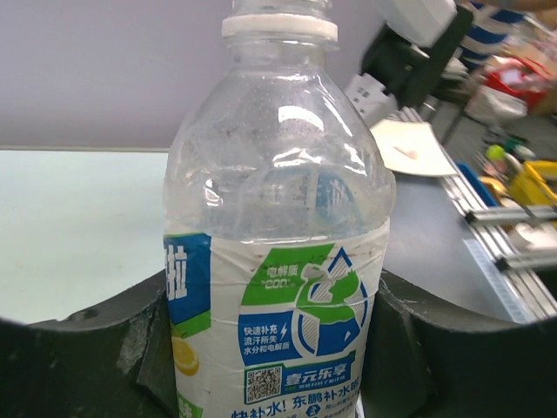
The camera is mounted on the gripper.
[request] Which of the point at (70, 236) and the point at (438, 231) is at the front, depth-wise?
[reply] The point at (70, 236).
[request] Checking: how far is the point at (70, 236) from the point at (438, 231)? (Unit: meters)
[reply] 0.697 m.
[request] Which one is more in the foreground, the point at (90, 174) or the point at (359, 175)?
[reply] The point at (359, 175).
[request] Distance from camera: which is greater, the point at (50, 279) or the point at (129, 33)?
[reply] The point at (129, 33).
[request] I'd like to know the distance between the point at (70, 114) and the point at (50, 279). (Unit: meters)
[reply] 0.357 m.
